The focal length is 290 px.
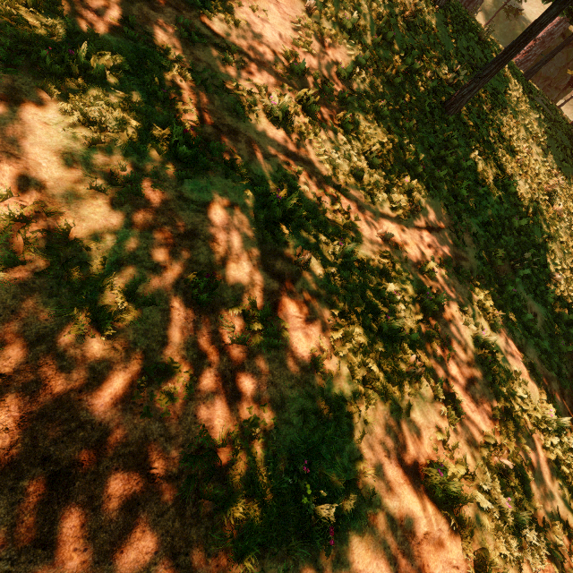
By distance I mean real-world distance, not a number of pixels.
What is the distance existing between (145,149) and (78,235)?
2012 millimetres

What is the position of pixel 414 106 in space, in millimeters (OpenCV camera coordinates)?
(4749, -6715, 10664)

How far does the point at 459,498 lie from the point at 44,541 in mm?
5564

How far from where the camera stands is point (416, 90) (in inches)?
430

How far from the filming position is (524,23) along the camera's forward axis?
2978 cm

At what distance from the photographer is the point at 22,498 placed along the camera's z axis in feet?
8.36

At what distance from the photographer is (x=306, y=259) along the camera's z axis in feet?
17.4

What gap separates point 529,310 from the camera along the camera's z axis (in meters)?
9.91

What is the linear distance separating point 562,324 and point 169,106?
14316mm

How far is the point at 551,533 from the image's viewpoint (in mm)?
5535

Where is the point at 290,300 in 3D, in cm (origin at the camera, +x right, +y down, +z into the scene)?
(7, 24, 493)

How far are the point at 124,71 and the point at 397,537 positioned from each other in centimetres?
887

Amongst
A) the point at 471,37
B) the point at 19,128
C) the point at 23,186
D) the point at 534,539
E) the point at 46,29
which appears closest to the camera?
the point at 23,186

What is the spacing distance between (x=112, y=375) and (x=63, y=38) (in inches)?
231

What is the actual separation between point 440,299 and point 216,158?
574 cm

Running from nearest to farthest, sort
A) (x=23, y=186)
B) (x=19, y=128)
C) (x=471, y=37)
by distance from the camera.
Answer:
(x=23, y=186), (x=19, y=128), (x=471, y=37)

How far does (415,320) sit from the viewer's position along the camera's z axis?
6.36 meters

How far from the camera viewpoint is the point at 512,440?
5957 millimetres

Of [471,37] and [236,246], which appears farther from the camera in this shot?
[471,37]

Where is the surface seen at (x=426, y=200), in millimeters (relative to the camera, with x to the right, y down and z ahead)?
(4566, -2815, 9336)

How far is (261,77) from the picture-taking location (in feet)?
24.2

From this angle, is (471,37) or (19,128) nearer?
(19,128)

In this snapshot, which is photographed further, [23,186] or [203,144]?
[203,144]
